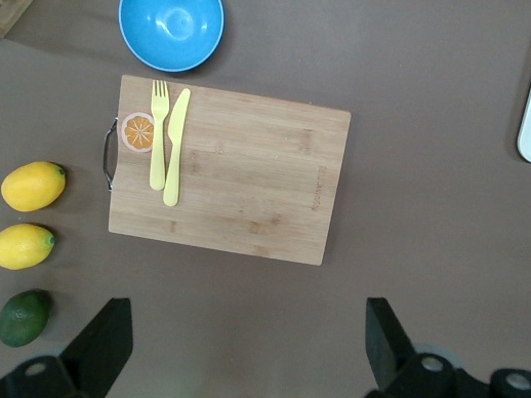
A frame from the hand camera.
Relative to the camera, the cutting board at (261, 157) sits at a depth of 0.58 meters.
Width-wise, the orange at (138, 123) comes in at 0.05 meters.
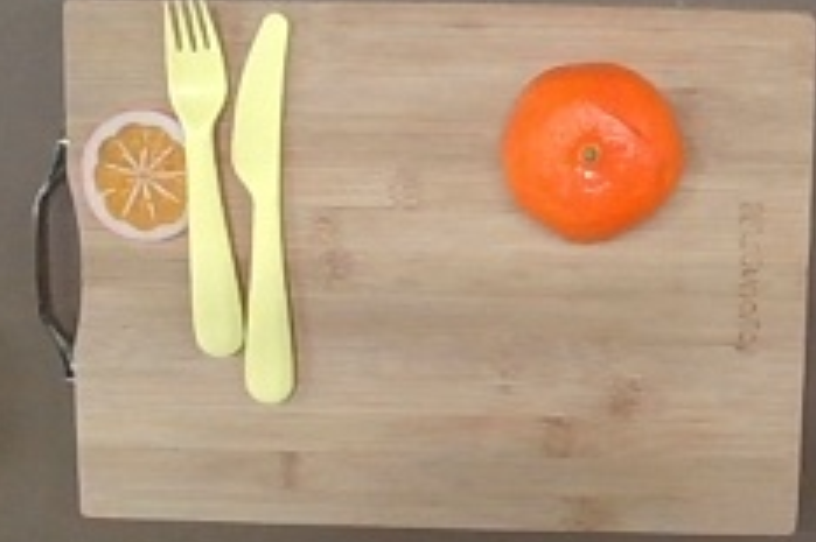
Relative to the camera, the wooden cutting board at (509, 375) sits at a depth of 0.61 meters.
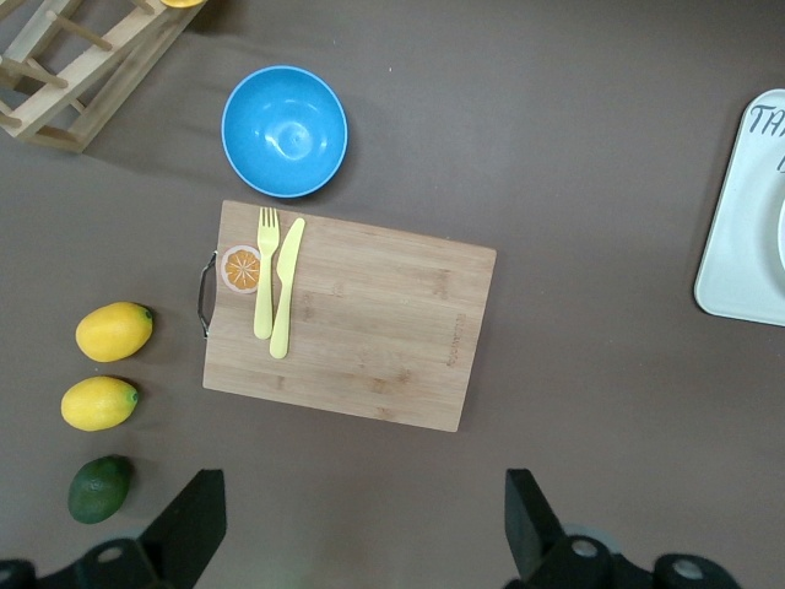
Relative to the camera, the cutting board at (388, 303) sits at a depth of 0.58 meters.
